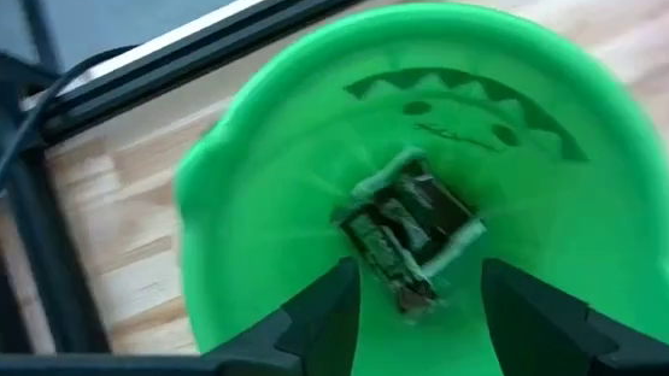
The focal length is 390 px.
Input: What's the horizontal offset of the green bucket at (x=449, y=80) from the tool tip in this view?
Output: 1.6 cm right
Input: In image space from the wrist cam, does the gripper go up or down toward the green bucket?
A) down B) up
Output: B)
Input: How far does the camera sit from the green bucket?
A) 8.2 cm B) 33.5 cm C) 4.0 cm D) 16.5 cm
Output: D)
